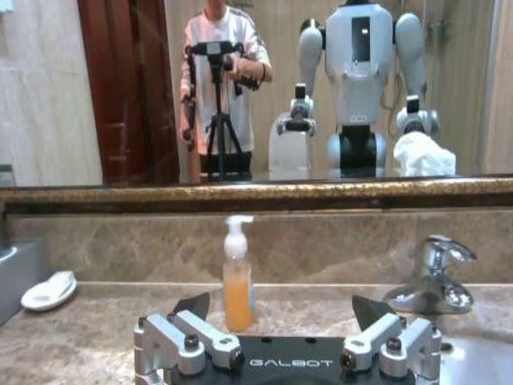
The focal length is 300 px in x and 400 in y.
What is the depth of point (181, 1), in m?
1.776
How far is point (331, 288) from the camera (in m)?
0.615
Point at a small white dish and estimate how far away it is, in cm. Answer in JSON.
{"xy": [46, 296], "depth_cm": 60.0}
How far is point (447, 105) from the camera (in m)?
2.463
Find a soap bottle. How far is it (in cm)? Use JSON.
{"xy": [238, 296], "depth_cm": 51.9}
